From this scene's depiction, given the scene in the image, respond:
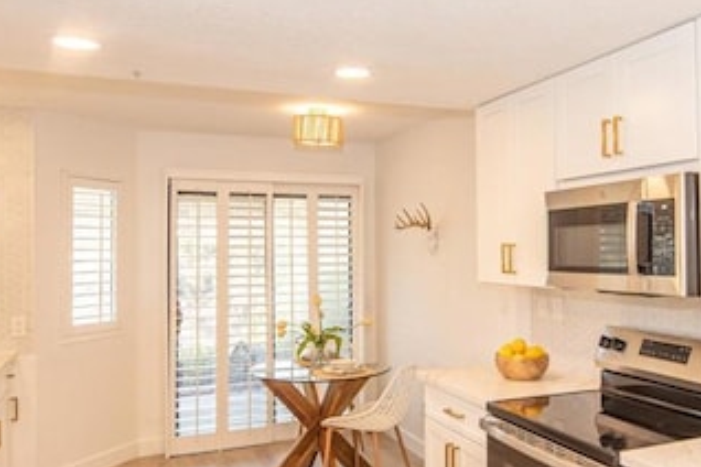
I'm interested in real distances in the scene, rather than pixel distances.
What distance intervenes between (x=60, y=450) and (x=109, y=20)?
3137 mm

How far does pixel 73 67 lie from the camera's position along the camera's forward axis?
2.76 metres

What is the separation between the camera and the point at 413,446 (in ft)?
15.4

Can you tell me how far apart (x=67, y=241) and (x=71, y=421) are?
1.21 metres

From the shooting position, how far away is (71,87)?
12.4 ft

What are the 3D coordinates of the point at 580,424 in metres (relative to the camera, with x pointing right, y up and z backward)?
(0.81, -0.67, -2.16)

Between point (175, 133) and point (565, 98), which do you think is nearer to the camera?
point (565, 98)

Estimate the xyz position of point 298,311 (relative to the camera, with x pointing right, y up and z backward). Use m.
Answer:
(-0.41, -0.66, -5.28)

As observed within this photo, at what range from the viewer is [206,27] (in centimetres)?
227

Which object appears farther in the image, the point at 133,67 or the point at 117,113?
the point at 117,113

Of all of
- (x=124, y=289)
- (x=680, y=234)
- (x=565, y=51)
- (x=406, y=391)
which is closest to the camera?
(x=680, y=234)

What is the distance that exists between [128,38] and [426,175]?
2681mm

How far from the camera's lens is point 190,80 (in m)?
2.91

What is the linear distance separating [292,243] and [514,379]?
278cm

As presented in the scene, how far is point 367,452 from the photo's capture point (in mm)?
4797

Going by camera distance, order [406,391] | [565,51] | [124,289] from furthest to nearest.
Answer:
[124,289] > [406,391] > [565,51]

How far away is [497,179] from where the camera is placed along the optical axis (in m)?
3.13

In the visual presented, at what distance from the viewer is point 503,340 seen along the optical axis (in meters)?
3.70

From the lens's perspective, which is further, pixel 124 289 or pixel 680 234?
pixel 124 289

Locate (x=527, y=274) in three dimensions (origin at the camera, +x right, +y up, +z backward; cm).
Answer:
(81, -19, -287)

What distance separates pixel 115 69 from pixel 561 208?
1899 millimetres

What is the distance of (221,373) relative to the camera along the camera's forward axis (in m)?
5.08

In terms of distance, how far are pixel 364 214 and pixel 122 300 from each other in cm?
204
